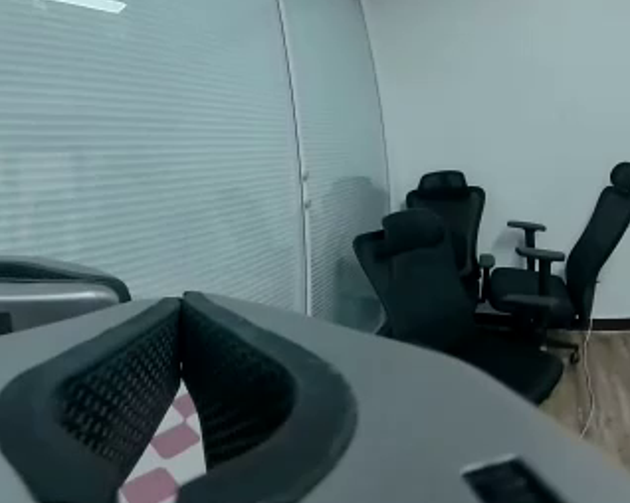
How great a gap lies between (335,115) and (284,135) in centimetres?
46.8

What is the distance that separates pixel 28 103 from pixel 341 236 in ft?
4.495

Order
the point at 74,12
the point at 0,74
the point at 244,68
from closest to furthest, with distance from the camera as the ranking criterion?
1. the point at 0,74
2. the point at 74,12
3. the point at 244,68

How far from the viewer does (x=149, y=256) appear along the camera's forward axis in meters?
0.657

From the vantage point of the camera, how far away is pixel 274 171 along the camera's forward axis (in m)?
1.023

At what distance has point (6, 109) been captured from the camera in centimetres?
30.2

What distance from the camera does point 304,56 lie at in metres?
1.129

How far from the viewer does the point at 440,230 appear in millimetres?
1524

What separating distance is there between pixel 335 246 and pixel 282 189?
0.495 meters

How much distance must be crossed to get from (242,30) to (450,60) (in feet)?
5.390

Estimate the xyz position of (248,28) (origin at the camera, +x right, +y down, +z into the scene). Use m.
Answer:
(-0.176, -0.750, 0.824)

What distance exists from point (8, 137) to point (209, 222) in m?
0.552

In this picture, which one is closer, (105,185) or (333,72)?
(105,185)

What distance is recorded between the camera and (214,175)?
792 mm

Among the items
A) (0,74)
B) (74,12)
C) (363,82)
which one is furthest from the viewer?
(363,82)

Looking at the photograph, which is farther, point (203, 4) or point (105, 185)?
point (203, 4)

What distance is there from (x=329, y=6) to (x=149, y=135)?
1.401 m

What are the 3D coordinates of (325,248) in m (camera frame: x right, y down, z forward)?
(0.047, -0.013, 1.398)

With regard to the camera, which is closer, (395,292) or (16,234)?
(16,234)

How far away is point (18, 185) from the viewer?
1.195 feet

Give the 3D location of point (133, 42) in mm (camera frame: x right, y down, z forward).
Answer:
(-403, -485, 492)

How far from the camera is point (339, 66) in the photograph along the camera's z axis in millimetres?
1425

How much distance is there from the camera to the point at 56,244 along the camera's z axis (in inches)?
18.00
